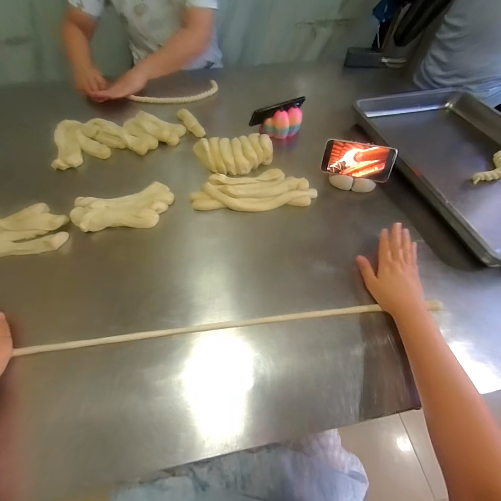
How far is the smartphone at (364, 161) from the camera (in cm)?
58.3
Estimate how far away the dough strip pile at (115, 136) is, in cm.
68.6
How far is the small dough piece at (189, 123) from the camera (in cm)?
73.4
